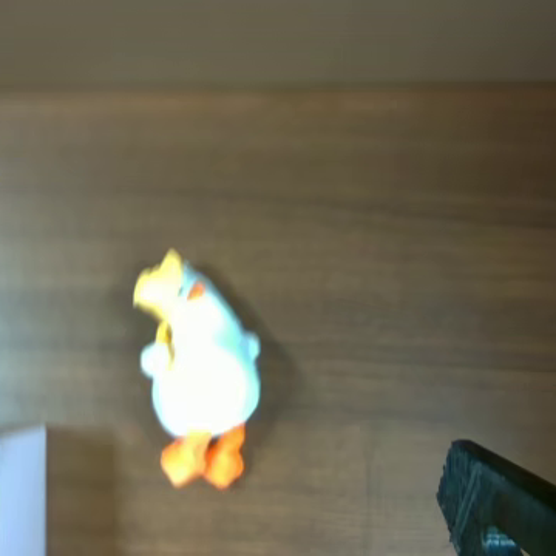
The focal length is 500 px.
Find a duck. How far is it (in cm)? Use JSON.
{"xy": [200, 355], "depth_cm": 33.8}
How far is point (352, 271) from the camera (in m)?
0.412
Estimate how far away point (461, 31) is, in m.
0.365
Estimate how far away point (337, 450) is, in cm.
38.2
